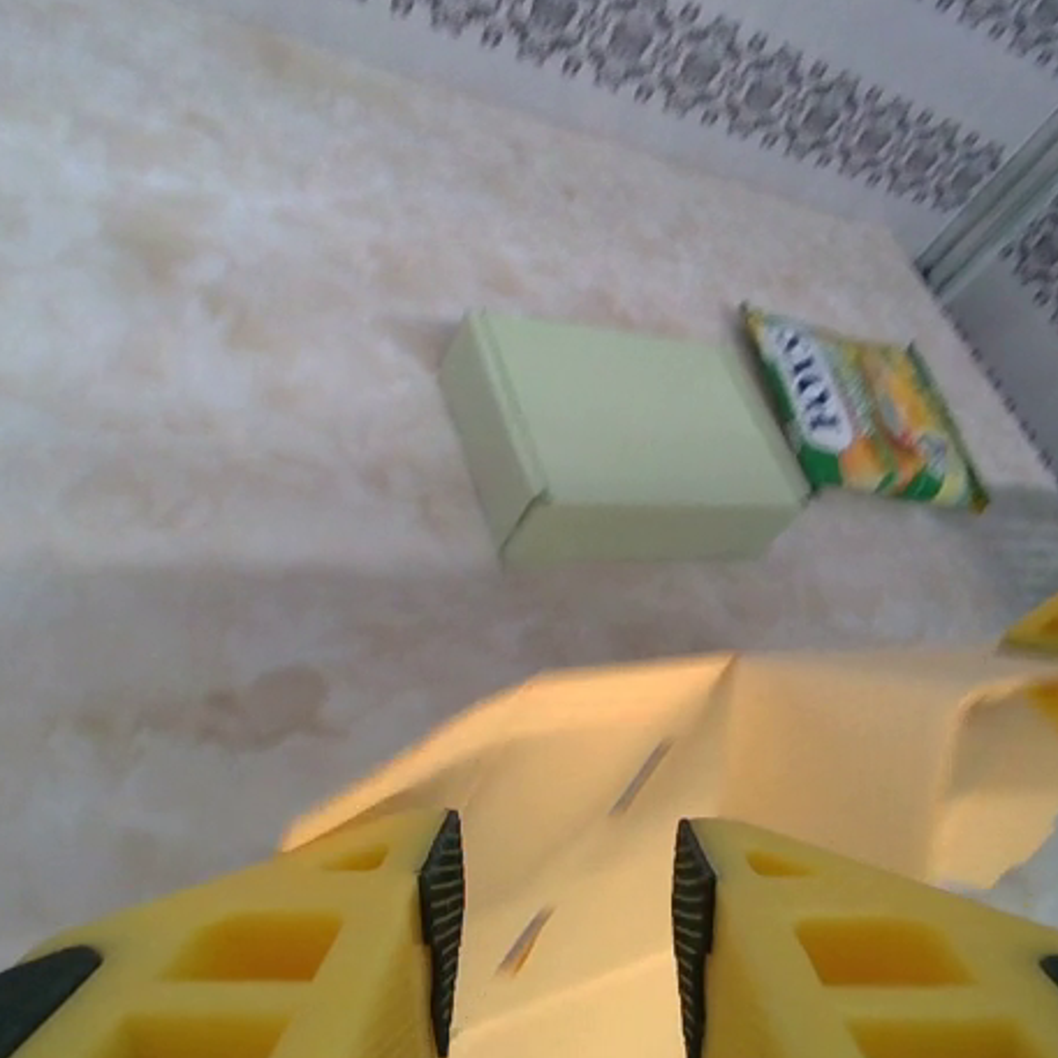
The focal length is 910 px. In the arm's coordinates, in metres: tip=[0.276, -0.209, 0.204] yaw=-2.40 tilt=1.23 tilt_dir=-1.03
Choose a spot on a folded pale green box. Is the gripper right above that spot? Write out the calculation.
Folded pale green box: pixel (626, 438)
Spot straight below the gripper: below the picture
Gap right in the picture ≈ 0.106 m
Gap up in the picture ≈ 0.252 m
Picture right, in the arm's axes = (cos(yaw), sin(yaw)) = (cos(-2.40), sin(-2.40)) = (-0.737, -0.675)
Picture up, in the arm's axes = (-sin(yaw), cos(yaw)) = (0.675, -0.737)
Move = gap right · picture right + gap up · picture up = 0.106 · (-0.737, -0.675) + 0.252 · (0.675, -0.737) = (0.092, -0.257) m
New position = tip + move = (0.276, -0.209) + (0.092, -0.257) = (0.368, -0.466) m
Length of the move = √(0.092² + (-0.257)²) = 0.273 m
Lined up (within 0.02 m)? 0.273 ≥ 0.02, so no
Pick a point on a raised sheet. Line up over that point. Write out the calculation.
Raised sheet: pixel (811, 739)
Spot straight below the gripper: below the picture
Gap right in the picture ≈ 0.050 m
Gap up in the picture ≈ 0.033 m
Picture right, in the arm's axes = (cos(yaw), sin(yaw)) = (cos(-2.40), sin(-2.40)) = (-0.737, -0.675)
Picture up, in the arm's axes = (-sin(yaw), cos(yaw)) = (0.675, -0.737)
Move = gap right · picture right + gap up · picture up = 0.050 · (-0.737, -0.675) + 0.033 · (0.675, -0.737) = (-0.015, -0.058) m
New position = tip + move = (0.276, -0.209) + (-0.015, -0.058) = (0.261, -0.267) m
Length of the move = √((-0.015)² + (-0.058)²) = 0.060 m
Lined up to begin with (within 0.02 m)? 0.060 ≥ 0.02, so no
